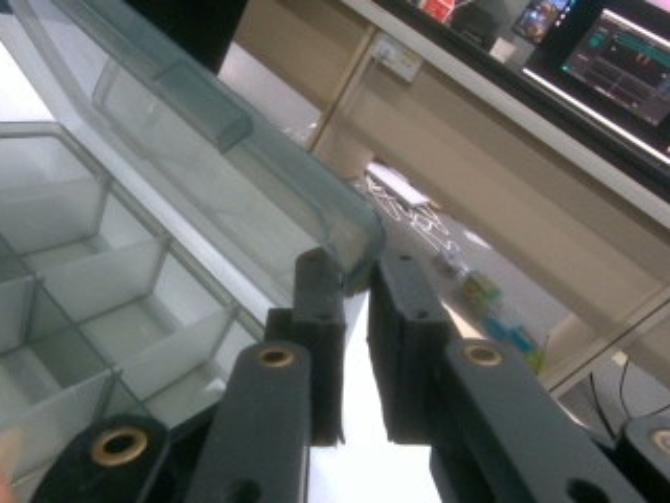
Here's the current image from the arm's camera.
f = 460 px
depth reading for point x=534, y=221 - 4.7 ft
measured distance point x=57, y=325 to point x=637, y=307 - 5.0 ft
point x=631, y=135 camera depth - 5.2 ft
